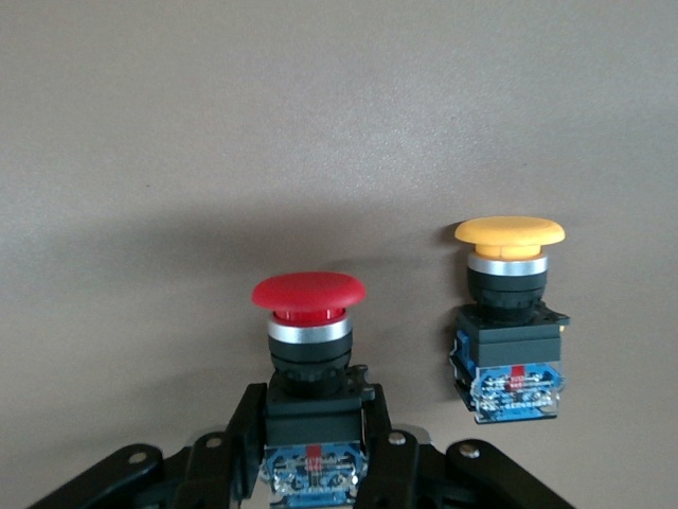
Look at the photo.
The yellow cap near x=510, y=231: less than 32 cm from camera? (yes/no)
Yes
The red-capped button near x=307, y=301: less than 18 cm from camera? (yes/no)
Yes
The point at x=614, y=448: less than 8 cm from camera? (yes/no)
No
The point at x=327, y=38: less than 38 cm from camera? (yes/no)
Yes
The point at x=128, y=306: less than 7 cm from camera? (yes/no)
No
